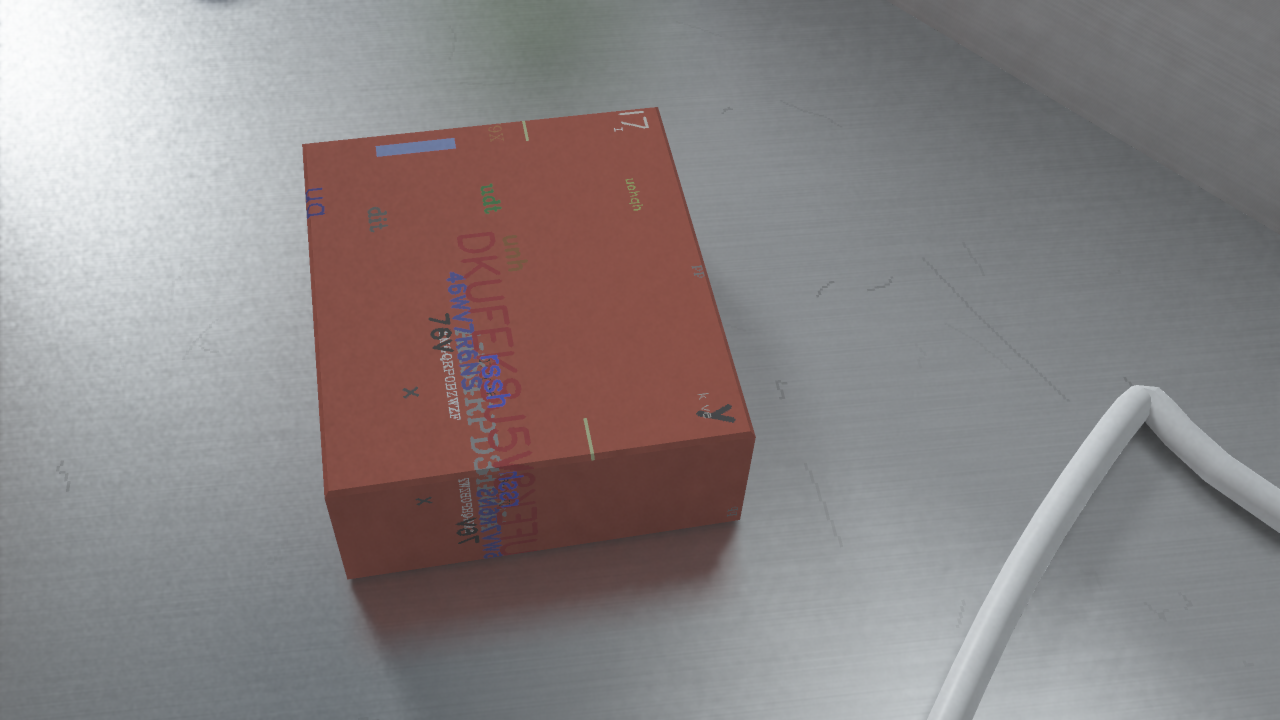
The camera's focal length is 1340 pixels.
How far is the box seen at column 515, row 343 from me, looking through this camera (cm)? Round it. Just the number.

23

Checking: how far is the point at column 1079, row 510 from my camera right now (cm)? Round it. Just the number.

25

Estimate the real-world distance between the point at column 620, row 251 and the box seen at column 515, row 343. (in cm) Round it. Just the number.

3

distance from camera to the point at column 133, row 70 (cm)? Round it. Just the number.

32

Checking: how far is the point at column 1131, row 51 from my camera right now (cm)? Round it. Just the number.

30

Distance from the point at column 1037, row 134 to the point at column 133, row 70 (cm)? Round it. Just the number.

21

